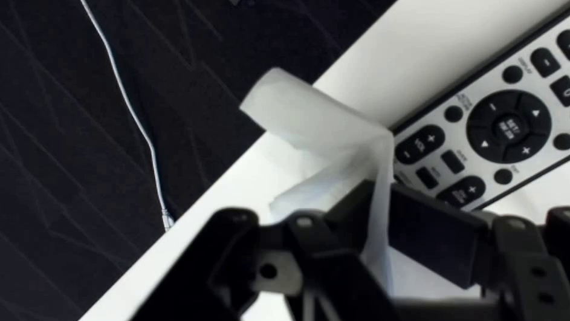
The remote at <544, 86> is how far from the camera? Answer NOT_FOUND if you can't see it. 0.165 m.
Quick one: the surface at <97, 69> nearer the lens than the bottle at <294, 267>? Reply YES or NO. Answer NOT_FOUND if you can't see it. NOT_FOUND
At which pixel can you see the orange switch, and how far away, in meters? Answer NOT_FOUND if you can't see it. NOT_FOUND
